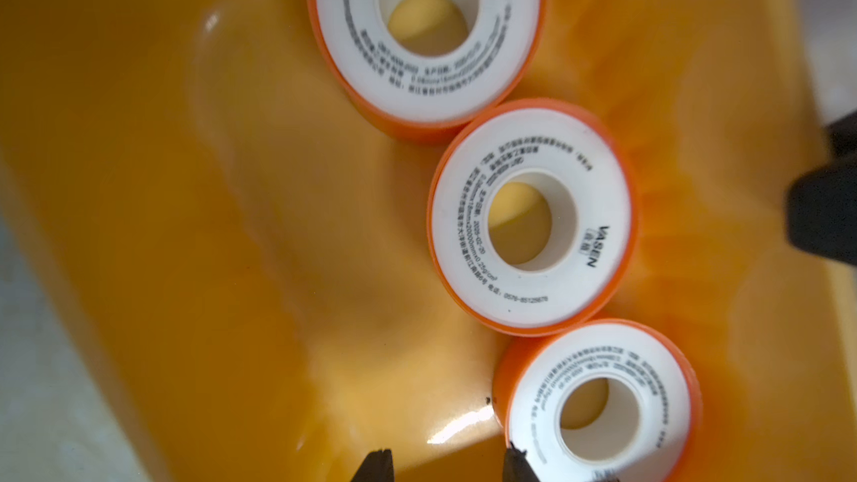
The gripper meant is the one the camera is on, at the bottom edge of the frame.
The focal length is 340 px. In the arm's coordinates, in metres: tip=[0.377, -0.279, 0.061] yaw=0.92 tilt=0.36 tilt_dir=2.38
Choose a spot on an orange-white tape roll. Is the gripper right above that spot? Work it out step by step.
Orange-white tape roll: at (417, 95)
Spot straight below the gripper: (434, 400)
Offset right in the image ~ -0.006 m
Offset up in the image ~ 0.102 m
Image right, in the arm's axes = (cos(yaw), sin(yaw)) = (cos(0.92), sin(0.92)) = (0.606, 0.796)
Image up, in the arm's axes = (-sin(yaw), cos(yaw)) = (-0.796, 0.606)
Move = offset right * image right + offset up * image up = -0.006 * (0.606, 0.796) + 0.102 * (-0.796, 0.606) = (-0.085, 0.057) m
Target = tip + move = (0.377, -0.279) + (-0.085, 0.057) = (0.292, -0.222) m
Distance to move = sqrt((-0.085)**2 + 0.057**2) = 0.102 m
Lined up (within 0.02 m)? 0.102 >= 0.02, so no
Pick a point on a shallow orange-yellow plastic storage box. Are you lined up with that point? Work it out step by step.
Shallow orange-yellow plastic storage box: at (213, 210)
Spot straight below the gripper: (434, 400)
Offset right in the image ~ -0.075 m
Offset up in the image ~ 0.071 m
Image right, in the arm's axes = (cos(yaw), sin(yaw)) = (cos(0.92), sin(0.92)) = (0.606, 0.796)
Image up, in the arm's axes = (-sin(yaw), cos(yaw)) = (-0.796, 0.606)
Move = offset right * image right + offset up * image up = -0.075 * (0.606, 0.796) + 0.071 * (-0.796, 0.606) = (-0.102, -0.017) m
Target = tip + move = (0.377, -0.279) + (-0.102, -0.017) = (0.275, -0.296) m
Distance to move = sqrt((-0.102)**2 + (-0.017)**2) = 0.103 m
Lined up (within 0.02 m)? 0.103 >= 0.02, so no
